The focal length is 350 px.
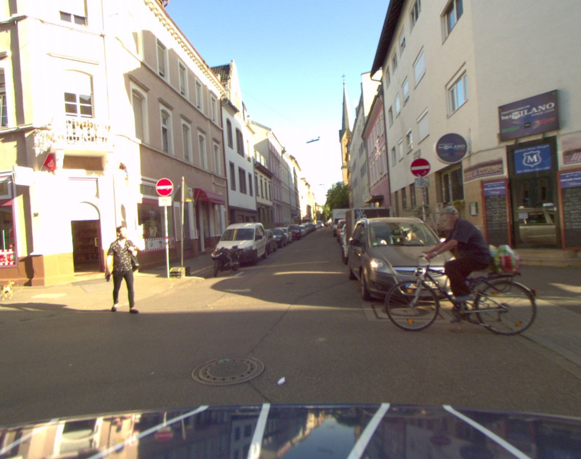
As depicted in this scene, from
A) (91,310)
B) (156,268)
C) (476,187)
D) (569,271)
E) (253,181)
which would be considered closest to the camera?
(91,310)

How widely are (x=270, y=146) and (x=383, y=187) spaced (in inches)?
917

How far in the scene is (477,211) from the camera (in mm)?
11656

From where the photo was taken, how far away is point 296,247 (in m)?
24.2

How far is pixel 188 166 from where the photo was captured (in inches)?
725

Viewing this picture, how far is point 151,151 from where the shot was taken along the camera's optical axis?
14.3 meters

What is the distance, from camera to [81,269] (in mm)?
14405

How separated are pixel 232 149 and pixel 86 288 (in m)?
19.0

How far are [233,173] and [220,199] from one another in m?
7.32

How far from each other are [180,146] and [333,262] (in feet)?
32.5

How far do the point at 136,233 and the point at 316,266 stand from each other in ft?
22.6

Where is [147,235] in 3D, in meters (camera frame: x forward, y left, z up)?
(14.06, 5.93, -0.24)

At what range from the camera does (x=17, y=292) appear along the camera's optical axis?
1043 cm

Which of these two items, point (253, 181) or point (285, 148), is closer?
point (253, 181)

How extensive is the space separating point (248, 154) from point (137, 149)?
66.1ft

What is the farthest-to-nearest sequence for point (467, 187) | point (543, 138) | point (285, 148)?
point (285, 148) → point (467, 187) → point (543, 138)

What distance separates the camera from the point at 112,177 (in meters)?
12.0

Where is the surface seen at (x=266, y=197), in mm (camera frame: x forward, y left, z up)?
(38714, 2862, 3488)

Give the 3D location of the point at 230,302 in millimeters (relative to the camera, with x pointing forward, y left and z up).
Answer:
(8050, 1433, -1675)

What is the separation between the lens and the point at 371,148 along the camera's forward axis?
38692mm

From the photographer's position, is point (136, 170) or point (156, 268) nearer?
point (136, 170)

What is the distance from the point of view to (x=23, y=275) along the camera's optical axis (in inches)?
424

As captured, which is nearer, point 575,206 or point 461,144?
point 575,206
